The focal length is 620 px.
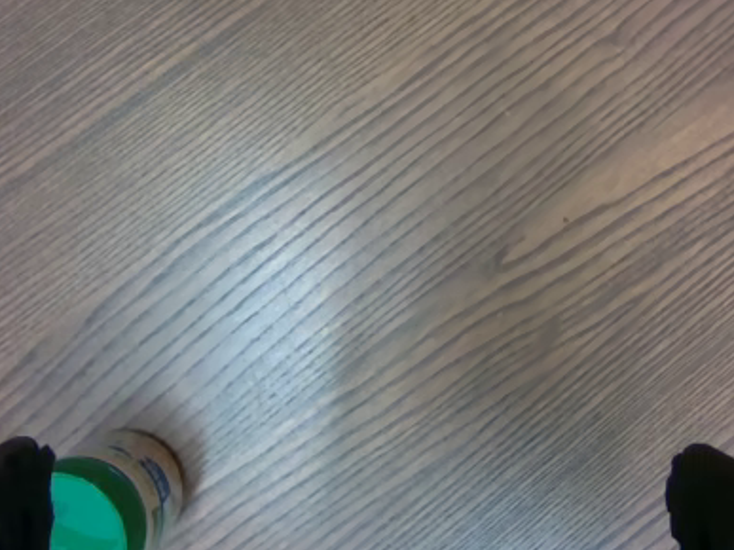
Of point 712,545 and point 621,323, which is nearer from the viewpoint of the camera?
point 712,545

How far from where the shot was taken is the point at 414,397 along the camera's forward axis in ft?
1.17

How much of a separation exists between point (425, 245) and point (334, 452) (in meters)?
0.13

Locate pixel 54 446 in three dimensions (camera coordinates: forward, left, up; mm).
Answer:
(354, 177, -97)

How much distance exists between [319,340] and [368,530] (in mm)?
110

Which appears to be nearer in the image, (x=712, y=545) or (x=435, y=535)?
(x=712, y=545)

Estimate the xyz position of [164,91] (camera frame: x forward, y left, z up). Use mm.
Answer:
(360, 120, 108)

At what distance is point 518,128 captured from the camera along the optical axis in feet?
1.18

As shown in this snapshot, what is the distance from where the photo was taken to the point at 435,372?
14.03 inches

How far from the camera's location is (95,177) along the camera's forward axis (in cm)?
35.8

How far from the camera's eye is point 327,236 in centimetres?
35.8

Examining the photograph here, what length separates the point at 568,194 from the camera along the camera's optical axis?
0.36m

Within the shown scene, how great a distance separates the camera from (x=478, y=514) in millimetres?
354

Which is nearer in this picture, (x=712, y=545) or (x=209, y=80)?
(x=712, y=545)

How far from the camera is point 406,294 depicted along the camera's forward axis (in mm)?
357

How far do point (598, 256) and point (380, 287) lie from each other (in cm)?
12.9

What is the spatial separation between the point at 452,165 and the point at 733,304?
185 millimetres

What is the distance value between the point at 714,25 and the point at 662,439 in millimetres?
250

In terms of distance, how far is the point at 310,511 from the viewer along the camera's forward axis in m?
0.35

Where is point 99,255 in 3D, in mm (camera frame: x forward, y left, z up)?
(357, 155, 12)

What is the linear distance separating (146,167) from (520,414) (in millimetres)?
260
